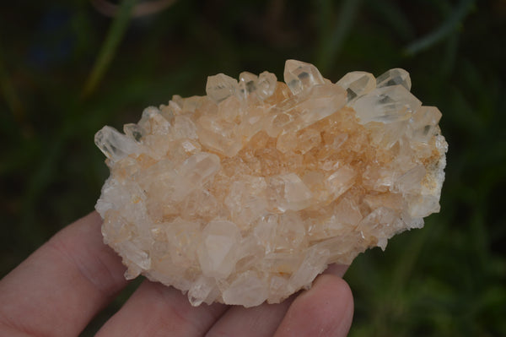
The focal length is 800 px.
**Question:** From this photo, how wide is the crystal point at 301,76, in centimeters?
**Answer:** 1.0

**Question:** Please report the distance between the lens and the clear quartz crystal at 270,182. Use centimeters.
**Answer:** 19.3

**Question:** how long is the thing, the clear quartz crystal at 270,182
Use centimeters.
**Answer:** 8.6

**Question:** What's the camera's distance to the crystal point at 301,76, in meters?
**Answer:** 0.198

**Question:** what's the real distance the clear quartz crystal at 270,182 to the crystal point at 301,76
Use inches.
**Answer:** 1.1

